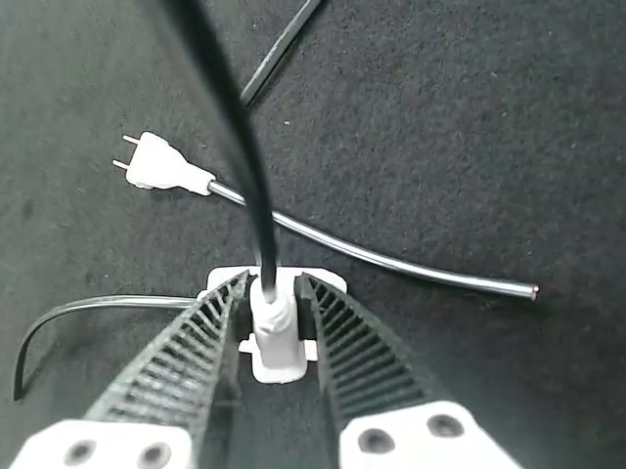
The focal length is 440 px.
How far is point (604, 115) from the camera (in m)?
0.138
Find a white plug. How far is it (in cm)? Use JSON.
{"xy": [157, 165], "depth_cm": 19.5}
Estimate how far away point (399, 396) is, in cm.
8.6
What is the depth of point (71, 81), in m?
0.248
